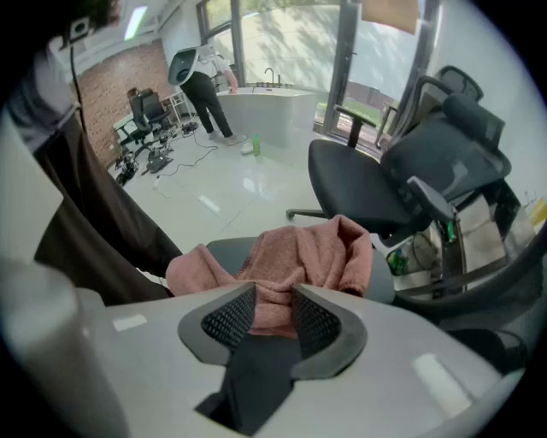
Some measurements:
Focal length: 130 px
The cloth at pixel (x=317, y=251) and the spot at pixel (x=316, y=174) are 0.411 meters apart.
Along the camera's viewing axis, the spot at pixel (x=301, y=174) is 1.166 meters out.
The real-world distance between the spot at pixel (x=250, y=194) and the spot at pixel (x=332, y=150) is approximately 0.682 meters.
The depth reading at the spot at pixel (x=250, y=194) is 1.025 meters.
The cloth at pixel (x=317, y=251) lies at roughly 0.120 meters from the camera.
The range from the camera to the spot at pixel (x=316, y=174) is 0.460 meters.
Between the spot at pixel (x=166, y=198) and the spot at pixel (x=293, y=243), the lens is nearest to the spot at pixel (x=293, y=243).
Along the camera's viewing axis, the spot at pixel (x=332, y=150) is 0.546 meters out.
